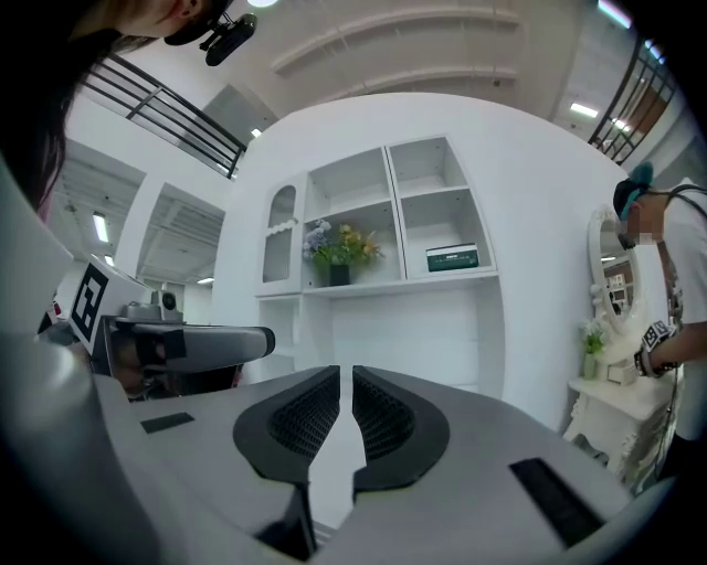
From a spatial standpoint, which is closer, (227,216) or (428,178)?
(428,178)

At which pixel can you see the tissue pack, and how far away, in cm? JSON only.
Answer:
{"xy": [454, 259], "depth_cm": 46.7}

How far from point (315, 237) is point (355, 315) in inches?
15.97

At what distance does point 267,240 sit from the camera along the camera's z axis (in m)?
0.779

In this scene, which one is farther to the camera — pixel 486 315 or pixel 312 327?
pixel 312 327

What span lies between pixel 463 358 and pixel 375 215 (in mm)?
709

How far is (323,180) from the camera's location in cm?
82.8

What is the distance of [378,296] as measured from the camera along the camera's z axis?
773mm

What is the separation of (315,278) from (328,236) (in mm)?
196

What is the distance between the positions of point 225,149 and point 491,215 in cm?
317.3

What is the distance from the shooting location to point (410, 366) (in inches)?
26.06

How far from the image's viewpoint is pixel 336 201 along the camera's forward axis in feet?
3.129

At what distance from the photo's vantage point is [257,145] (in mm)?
1729

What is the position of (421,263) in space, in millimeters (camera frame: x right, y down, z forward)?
(316, -82, 730)

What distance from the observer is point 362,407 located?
92mm

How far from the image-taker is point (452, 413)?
1.97 inches

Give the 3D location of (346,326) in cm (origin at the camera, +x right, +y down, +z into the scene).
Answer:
(-3.1, 22.4, 80.7)
